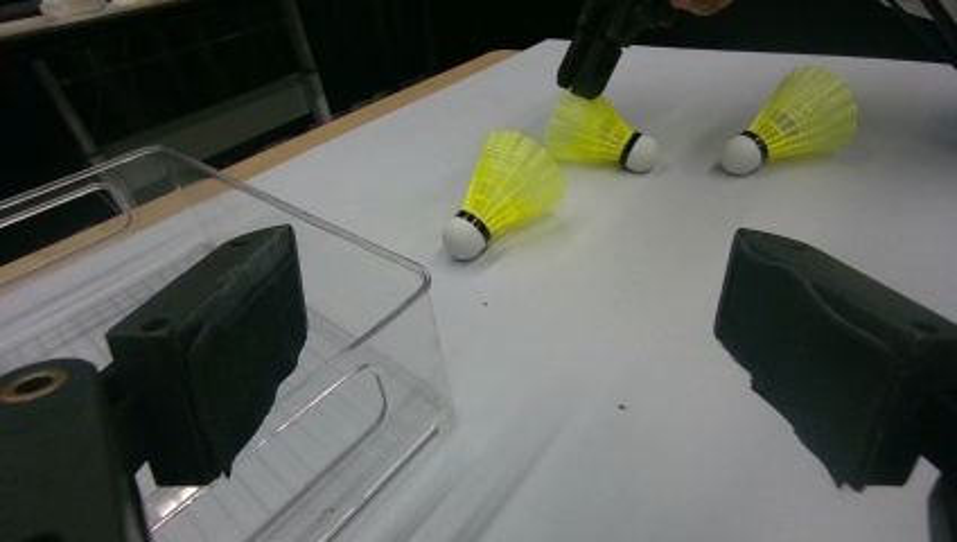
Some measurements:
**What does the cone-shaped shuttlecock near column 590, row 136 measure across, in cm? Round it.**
4 centimeters

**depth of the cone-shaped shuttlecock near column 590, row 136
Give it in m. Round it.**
0.37 meters

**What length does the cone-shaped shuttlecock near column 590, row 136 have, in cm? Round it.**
8 centimeters

